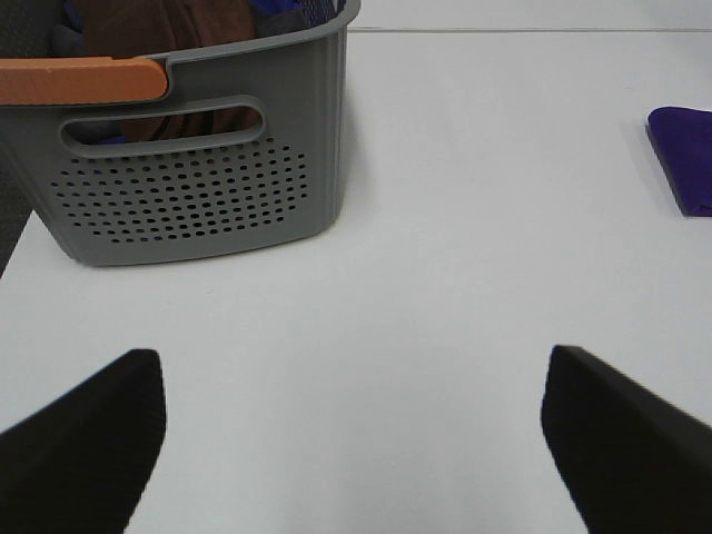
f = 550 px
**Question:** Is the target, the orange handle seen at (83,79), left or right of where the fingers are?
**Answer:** Left.

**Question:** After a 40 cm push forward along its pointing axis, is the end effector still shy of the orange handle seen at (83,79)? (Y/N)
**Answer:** N.

